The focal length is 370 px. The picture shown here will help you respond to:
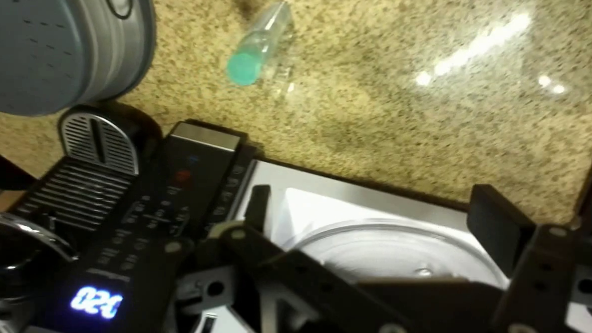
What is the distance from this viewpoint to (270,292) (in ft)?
0.305

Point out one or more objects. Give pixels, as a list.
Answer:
- glass turntable [382,248]

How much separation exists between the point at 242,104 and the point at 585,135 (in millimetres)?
362

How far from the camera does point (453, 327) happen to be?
81 mm

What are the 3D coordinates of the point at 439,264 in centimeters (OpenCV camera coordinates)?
(18.3, 12.5, 46.5)

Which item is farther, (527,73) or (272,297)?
(527,73)

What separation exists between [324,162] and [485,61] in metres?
0.205

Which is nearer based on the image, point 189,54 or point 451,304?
point 451,304

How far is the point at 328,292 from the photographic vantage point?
0.275 ft

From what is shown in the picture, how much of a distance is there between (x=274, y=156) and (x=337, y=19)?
0.188 meters

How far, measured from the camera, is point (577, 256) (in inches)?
3.99

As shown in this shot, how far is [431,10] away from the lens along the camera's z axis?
12.57 inches

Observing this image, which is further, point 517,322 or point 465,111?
point 465,111

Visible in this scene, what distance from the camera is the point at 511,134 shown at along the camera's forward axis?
38.2 cm

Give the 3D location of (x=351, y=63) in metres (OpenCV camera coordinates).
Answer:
(0.055, -0.103, 0.365)

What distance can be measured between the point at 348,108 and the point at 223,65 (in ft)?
0.467

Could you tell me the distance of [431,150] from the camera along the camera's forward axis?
0.414 meters

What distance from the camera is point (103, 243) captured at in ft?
0.982
